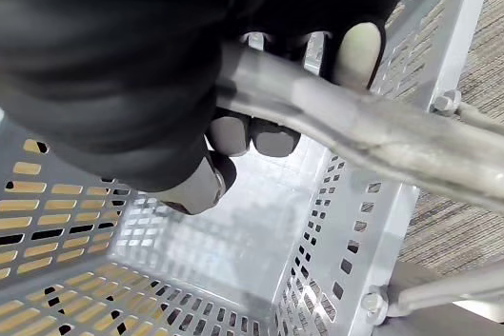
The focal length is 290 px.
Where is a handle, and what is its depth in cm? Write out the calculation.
Pixel: (483, 168)
Endpoints: (373, 169), (395, 102)
Span in pixels = √((395 − 373)² + (169 − 102)²) = 71 px
Real span ≈ 1.7 cm
Depth = focal length × real span / span in pixels = 290 × 1.7 / 71 = 6.9 cm
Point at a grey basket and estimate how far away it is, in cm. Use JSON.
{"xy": [72, 279], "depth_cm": 28.4}
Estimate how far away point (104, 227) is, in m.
0.34
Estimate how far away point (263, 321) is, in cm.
33.7
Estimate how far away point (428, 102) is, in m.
0.16
